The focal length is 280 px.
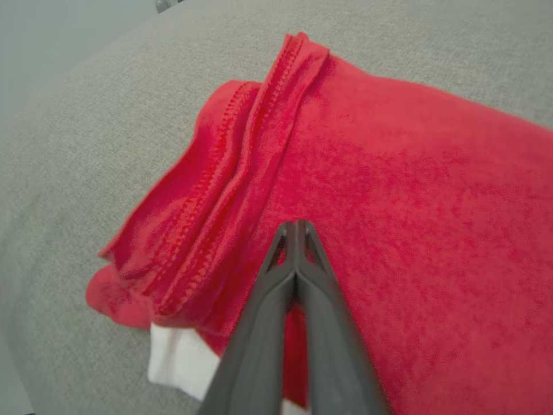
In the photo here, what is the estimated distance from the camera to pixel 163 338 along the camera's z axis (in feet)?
0.360

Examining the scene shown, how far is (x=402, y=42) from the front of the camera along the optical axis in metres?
0.200

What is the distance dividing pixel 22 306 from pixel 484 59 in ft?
1.082

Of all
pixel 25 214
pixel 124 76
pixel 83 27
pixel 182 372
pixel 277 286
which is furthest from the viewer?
pixel 83 27

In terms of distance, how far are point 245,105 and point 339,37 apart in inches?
6.04

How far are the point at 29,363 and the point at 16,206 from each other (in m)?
0.135

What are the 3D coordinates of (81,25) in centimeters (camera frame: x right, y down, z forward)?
(-53.6, -50.0, 76.7)

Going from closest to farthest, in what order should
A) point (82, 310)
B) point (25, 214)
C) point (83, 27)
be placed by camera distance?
point (82, 310), point (25, 214), point (83, 27)

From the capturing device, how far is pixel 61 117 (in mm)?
278

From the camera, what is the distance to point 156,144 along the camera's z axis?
0.203 meters

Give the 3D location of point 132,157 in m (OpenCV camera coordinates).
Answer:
(-0.103, -0.036, 0.205)

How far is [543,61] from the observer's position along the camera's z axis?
0.157m

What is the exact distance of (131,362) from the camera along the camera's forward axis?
13.1cm

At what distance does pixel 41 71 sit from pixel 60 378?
36.04 inches

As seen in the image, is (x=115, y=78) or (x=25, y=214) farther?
(x=115, y=78)

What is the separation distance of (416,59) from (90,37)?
951 mm

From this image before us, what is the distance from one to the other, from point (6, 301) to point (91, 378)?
10.9 cm

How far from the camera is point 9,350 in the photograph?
6.64 inches

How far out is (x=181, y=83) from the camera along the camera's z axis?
0.796 ft

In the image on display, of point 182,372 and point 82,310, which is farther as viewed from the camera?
point 82,310

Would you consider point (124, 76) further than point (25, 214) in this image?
Yes

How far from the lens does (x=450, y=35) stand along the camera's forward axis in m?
0.194

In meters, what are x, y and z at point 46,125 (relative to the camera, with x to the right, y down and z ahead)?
(-0.227, -0.081, 0.279)
